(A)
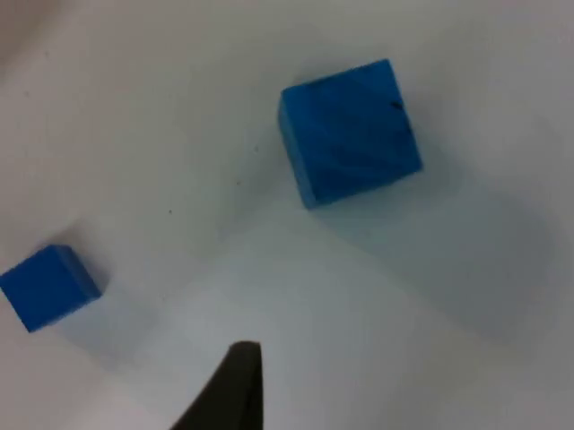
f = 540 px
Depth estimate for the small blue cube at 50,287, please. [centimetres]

~24.1 centimeters.

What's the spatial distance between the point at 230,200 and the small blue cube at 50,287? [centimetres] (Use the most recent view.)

~9.2 centimeters.

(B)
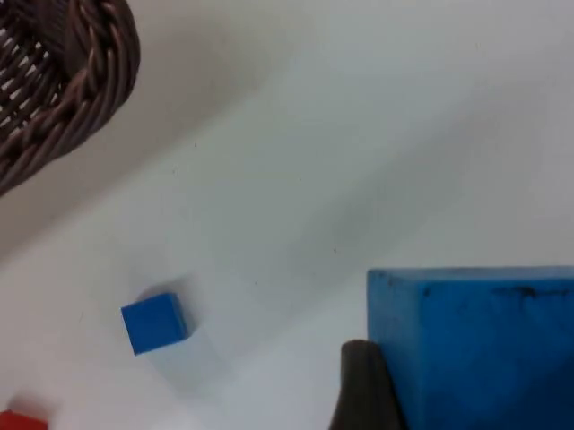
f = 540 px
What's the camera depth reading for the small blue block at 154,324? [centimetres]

~31.1 centimeters.

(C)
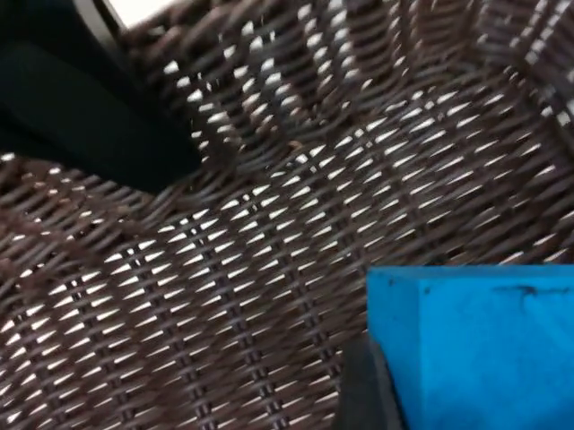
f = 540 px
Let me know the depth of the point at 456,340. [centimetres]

~8.2 centimeters.

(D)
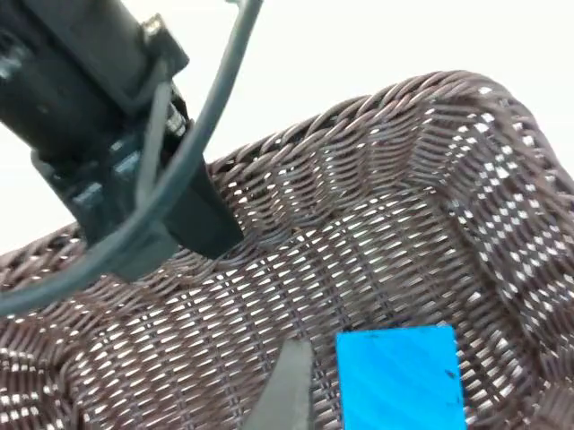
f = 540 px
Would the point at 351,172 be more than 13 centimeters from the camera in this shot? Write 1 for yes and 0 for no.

1

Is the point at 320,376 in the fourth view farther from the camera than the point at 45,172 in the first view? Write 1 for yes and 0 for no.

1

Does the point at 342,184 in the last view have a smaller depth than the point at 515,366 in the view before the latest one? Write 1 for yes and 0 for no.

0

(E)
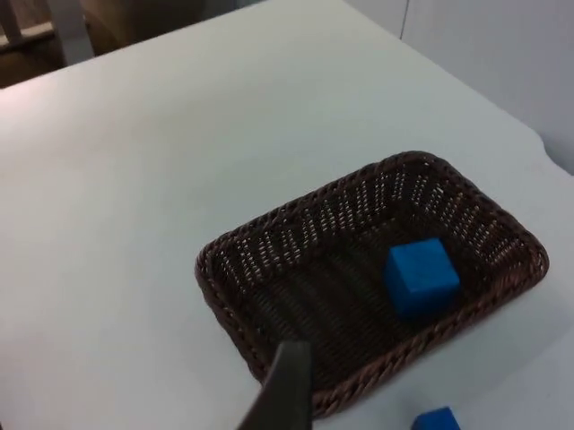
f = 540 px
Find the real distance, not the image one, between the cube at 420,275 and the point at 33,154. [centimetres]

~48.4 centimeters.

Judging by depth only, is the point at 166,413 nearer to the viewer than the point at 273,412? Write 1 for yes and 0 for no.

0

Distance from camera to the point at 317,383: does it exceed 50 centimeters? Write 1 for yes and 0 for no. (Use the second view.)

0

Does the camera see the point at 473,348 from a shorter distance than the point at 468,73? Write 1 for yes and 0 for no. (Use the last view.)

1

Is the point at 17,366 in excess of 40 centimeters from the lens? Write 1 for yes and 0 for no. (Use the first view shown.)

0

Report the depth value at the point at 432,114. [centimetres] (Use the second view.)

~36.0 centimeters.

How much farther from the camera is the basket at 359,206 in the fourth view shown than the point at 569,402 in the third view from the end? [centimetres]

28.2 centimeters.

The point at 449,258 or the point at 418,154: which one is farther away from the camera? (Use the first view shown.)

The point at 449,258.

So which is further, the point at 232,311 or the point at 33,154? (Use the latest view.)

The point at 33,154.

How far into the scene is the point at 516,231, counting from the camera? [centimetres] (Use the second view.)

~35.2 centimeters.

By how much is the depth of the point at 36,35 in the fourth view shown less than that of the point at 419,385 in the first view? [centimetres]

10.1 centimeters.

